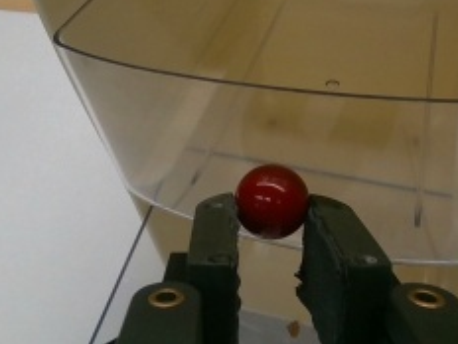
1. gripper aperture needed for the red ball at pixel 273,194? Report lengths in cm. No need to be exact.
roughly 2 cm
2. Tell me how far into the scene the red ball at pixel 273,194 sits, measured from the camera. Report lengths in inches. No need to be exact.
4 in or so.
